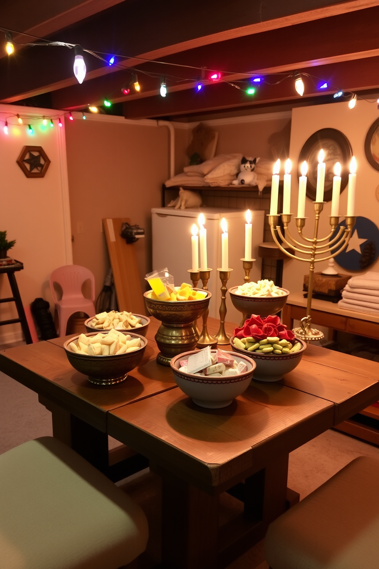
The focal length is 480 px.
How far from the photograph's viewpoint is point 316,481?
96.4 inches

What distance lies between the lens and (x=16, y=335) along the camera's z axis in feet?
14.7

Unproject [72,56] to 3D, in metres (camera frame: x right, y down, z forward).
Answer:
(-0.70, -1.36, 2.87)

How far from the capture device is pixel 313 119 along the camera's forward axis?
385 cm

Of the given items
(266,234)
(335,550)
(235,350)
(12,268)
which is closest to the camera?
(335,550)

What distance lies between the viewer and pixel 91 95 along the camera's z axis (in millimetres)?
3727

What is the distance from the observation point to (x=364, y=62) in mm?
2982

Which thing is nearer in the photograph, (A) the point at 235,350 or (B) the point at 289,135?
(A) the point at 235,350

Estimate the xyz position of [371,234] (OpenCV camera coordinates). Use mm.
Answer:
(1355, -373, 3566)

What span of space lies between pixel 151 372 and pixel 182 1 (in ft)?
5.50

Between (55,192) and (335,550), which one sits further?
(55,192)

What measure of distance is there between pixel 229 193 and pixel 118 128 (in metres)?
1.31

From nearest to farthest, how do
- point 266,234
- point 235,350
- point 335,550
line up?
point 335,550 < point 235,350 < point 266,234

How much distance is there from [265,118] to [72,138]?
1.86 metres

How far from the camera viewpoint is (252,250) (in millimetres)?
4633

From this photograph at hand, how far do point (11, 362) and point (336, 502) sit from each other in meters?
1.24

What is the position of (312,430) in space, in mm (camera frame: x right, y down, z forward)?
(361, 426, 1407)

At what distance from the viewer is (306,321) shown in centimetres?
202

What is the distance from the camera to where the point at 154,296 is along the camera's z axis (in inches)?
69.1

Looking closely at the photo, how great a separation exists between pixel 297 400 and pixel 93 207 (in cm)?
374

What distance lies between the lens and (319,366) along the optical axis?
1794 mm

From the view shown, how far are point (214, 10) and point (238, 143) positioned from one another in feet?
9.62

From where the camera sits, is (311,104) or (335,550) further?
(311,104)
